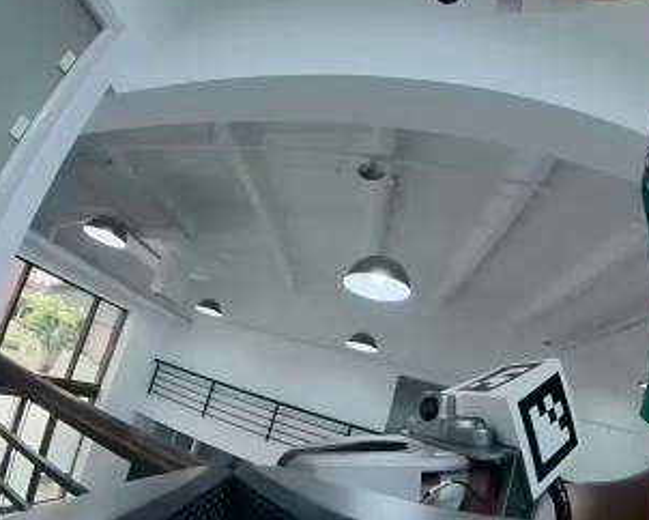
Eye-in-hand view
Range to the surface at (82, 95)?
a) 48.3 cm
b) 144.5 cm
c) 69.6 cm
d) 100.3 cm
d

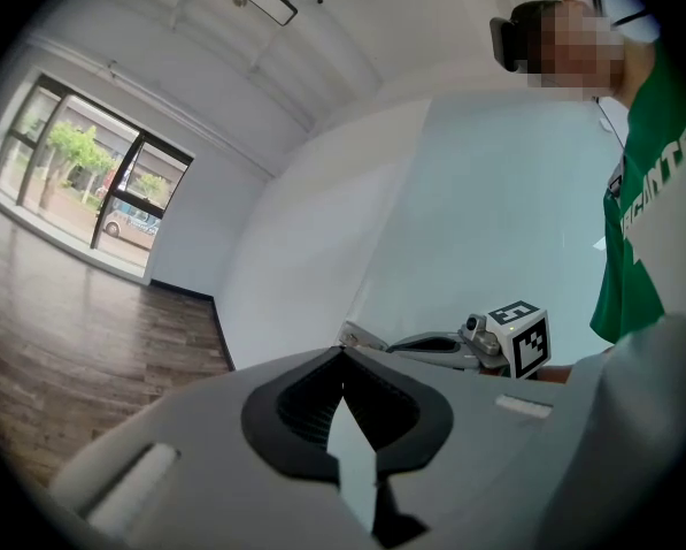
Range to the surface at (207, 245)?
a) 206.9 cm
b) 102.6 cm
a

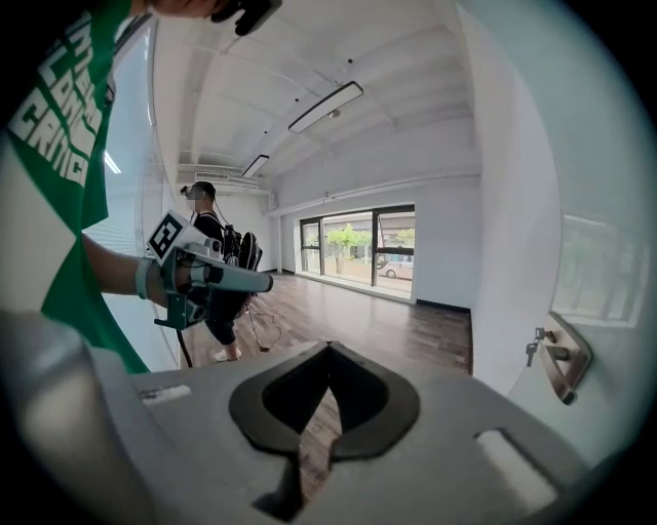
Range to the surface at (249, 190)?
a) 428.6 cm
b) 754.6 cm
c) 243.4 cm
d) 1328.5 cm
a

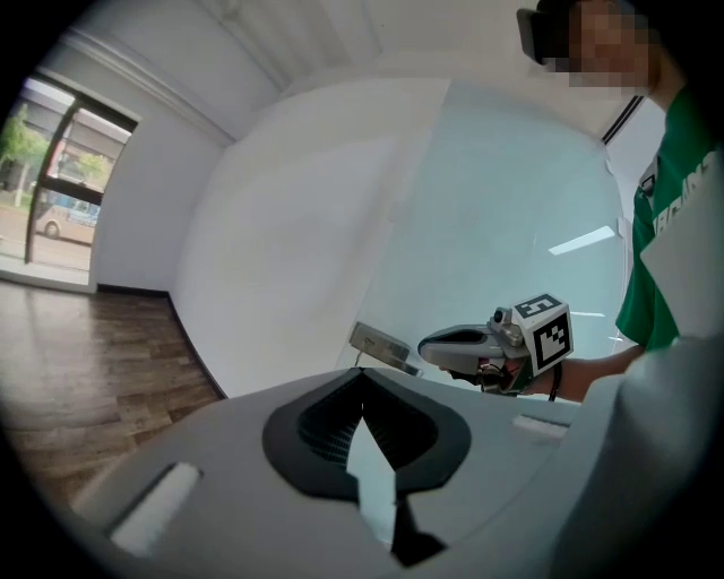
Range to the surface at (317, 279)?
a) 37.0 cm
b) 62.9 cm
b

